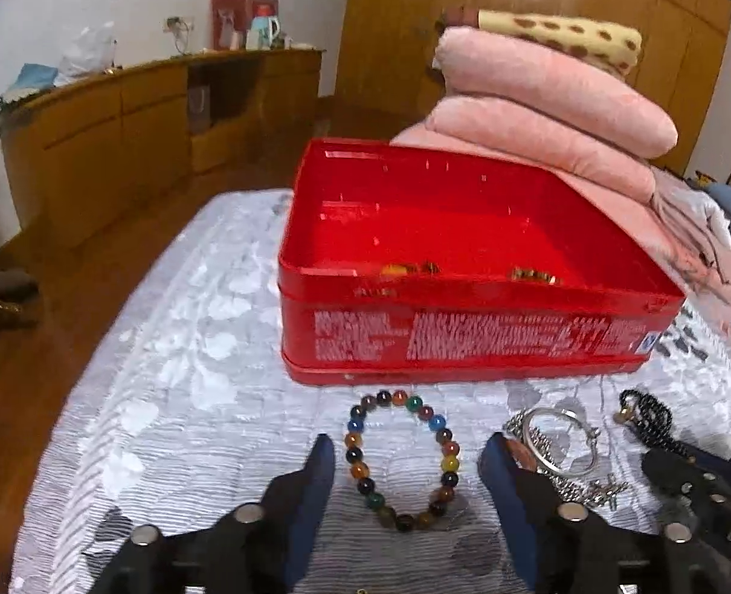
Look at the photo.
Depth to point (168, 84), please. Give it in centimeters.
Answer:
125.7 cm
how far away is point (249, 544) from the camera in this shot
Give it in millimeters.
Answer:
62 mm
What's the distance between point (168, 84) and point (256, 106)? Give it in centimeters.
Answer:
72.8 cm
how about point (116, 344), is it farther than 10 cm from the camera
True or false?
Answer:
True
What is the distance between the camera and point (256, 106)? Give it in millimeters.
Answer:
1927 mm
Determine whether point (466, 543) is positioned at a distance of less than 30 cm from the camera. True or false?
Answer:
True
